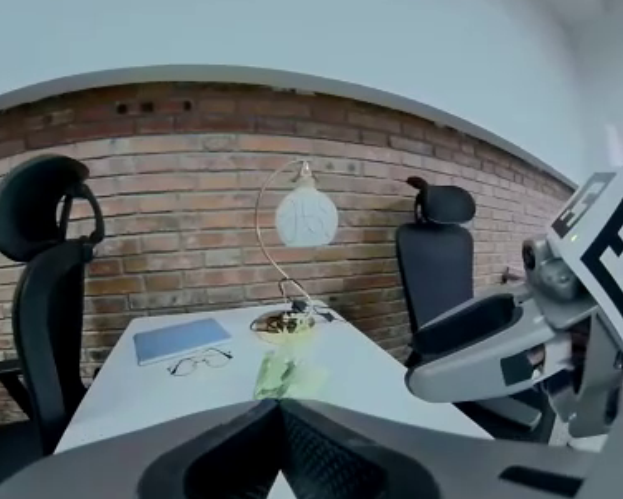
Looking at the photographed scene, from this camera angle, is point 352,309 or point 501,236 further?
point 501,236

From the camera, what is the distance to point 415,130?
3.163ft

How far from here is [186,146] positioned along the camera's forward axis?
66.0 centimetres

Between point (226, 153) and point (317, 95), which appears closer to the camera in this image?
point (226, 153)

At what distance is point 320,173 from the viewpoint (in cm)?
83.2

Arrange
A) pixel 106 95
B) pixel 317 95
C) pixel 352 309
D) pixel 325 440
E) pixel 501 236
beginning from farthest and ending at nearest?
pixel 501 236, pixel 352 309, pixel 317 95, pixel 106 95, pixel 325 440

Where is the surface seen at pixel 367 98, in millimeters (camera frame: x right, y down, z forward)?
(192, -505, 785)

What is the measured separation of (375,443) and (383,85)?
903 millimetres

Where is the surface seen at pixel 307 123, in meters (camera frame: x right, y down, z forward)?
(-0.007, -0.416, 0.792)

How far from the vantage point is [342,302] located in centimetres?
92.8

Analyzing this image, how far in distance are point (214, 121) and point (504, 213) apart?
1545mm

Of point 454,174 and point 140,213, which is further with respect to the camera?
point 454,174

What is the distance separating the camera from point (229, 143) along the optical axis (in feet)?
2.321

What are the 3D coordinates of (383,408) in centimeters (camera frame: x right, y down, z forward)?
(12.0, 24.7, 34.4)

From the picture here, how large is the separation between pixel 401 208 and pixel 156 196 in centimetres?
87.2

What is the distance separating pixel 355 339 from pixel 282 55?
0.763 m

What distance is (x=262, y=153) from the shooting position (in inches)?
29.50

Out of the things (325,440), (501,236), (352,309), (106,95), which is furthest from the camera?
(501,236)

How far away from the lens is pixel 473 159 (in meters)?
1.128

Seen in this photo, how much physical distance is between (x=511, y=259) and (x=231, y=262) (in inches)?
65.31

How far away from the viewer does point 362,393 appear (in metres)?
0.381

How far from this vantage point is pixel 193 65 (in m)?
0.519

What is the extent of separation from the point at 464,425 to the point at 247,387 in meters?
0.358
